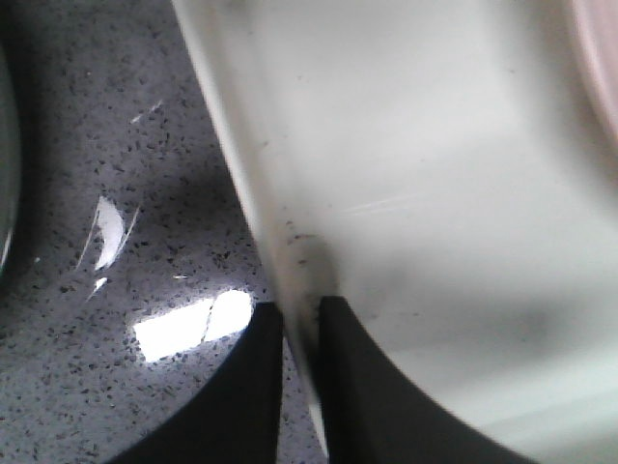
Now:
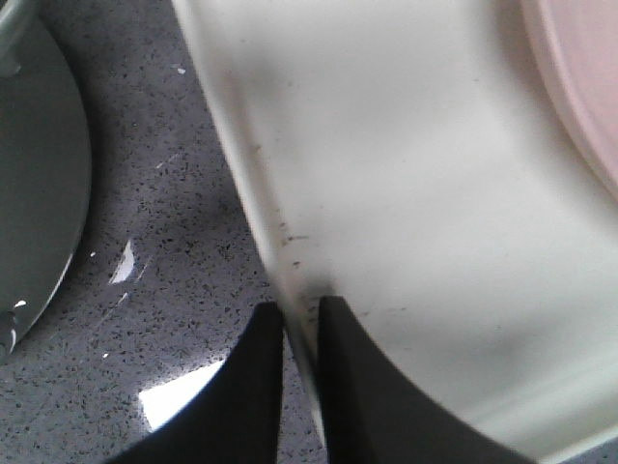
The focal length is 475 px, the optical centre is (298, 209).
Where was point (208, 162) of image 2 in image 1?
[197, 134]
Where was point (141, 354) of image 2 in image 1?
[109, 395]
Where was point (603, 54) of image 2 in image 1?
out of view
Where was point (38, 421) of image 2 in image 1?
out of view
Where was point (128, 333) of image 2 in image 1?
[91, 367]
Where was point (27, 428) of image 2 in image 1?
out of view
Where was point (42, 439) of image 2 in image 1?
out of view
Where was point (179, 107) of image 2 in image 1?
[154, 49]
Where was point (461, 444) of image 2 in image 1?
on the gripper
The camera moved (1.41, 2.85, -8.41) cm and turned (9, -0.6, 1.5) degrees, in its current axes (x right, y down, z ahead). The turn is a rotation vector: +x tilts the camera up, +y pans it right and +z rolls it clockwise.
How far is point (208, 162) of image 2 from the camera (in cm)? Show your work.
Match in image 1: (197, 134)
Lens distortion: small
Without the rotation = (197, 134) rotated by (-9, 0.6, -1.5) degrees = (202, 212)
Disparity in y = 212 - 162 = 50 px
Pixels from centre = 212 - 209 = 3 px
Depth = (focal length * move down - pixels from centre * move ahead) / disparity = (475 * 2.85 - 3 * (-8.41)) / 50 = (1353.75 - (-25.23)) / 50 = 1378.98 / 50 = 27.6 cm
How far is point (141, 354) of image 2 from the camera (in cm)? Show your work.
Match in image 1: (109, 395)
Lens distortion: small
Without the rotation = (109, 395) rotated by (-9, 0.6, -1.5) degrees = (106, 492)
Disparity in y = 492 - 354 = 138 px
Pixels from centre = 492 - 209 = 283 px
Depth = (focal length * move down - pixels from centre * move ahead) / disparity = (475 * 2.85 - 283 * (-8.41)) / 138 = (1353.75 - (-2380.03)) / 138 = 3733.78 / 138 = 27.1 cm
